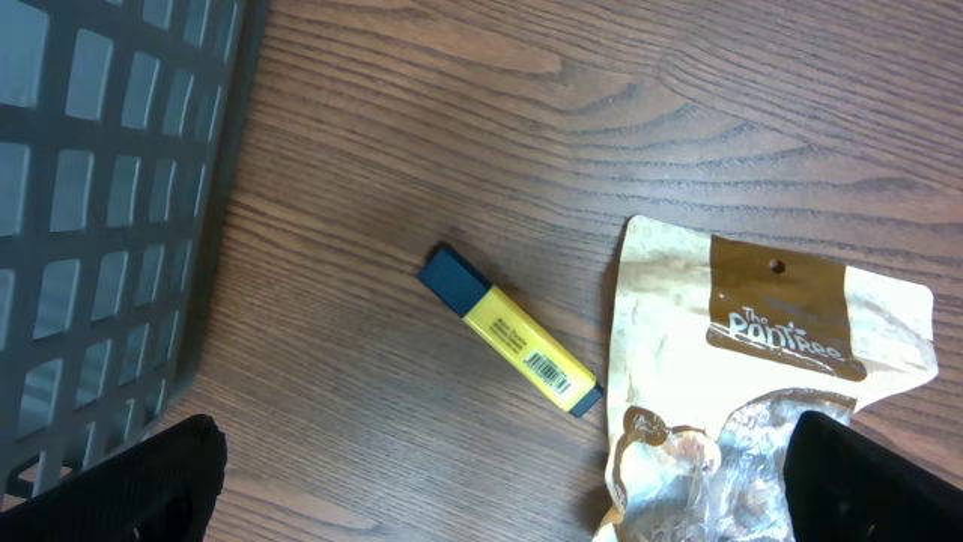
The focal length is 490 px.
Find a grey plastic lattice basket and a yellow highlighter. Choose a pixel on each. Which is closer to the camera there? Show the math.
Grey plastic lattice basket: at (118, 77), depth: about 15.6 cm
Yellow highlighter: at (459, 285), depth: about 25.2 cm
Compare the depths: 15.6 < 25.2
Closer to the camera: grey plastic lattice basket
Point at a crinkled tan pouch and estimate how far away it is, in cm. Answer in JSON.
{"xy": [768, 333], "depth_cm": 22.5}
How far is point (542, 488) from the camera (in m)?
0.28
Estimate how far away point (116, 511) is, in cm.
6.6
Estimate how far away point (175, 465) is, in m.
0.08
